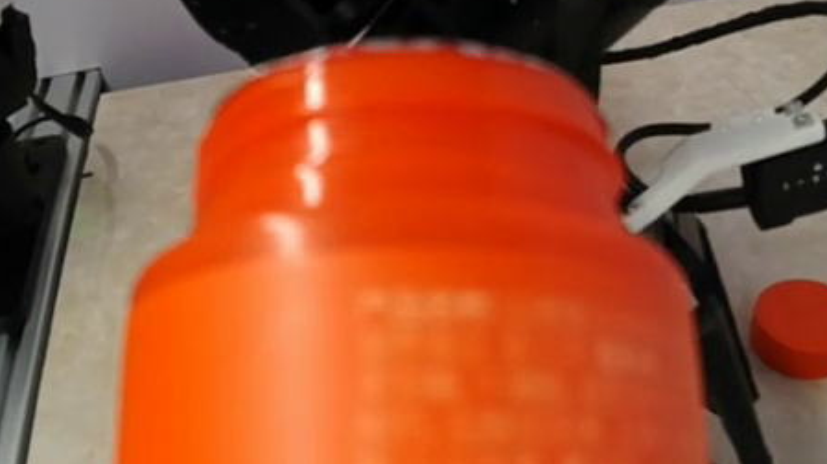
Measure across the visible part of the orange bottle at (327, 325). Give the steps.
Physical size: about 4.4 cm
Endpoints: (129, 325), (691, 325)
Size in pixels = 691 - 129 = 562 px
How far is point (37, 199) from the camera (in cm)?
56.5
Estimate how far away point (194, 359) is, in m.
0.063
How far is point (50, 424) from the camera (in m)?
0.423
